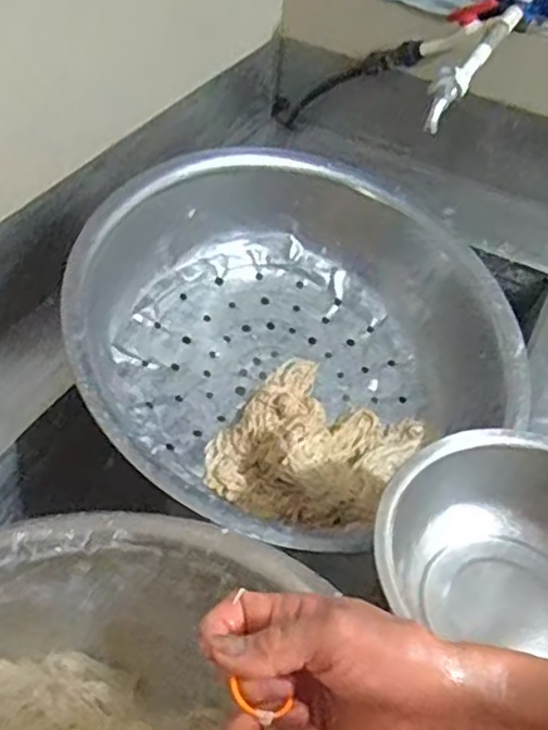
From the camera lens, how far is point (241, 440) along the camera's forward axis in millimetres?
1052

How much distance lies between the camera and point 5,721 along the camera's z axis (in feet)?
2.324

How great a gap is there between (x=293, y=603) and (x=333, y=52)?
126.6 centimetres

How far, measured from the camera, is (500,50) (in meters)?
1.289

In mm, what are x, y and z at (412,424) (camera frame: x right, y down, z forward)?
(221, 96, 1132)

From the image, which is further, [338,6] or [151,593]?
[338,6]

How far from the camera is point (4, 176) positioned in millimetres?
1277

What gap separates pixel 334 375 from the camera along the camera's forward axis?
3.884ft

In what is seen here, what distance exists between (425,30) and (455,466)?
2.822 feet

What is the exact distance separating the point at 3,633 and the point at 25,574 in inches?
3.00

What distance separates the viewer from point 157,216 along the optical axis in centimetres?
113.0

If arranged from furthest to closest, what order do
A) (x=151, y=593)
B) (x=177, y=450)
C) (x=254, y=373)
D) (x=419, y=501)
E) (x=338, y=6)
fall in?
(x=338, y=6) > (x=254, y=373) > (x=177, y=450) > (x=419, y=501) > (x=151, y=593)

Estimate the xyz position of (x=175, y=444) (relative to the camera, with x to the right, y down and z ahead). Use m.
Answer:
(-0.142, 0.115, 1.025)

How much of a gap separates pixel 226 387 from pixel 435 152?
2.308 feet

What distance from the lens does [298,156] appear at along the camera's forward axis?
115.7cm

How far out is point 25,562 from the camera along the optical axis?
747mm

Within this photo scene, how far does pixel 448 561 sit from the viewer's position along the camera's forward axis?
84.9 cm

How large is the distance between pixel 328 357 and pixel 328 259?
6.95 inches

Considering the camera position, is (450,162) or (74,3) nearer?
(74,3)

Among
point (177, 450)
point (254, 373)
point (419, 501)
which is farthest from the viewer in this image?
point (254, 373)

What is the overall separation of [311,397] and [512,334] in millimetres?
319

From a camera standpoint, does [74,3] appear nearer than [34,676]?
No

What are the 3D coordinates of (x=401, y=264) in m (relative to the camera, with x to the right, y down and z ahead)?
(0.215, -0.167, 1.216)
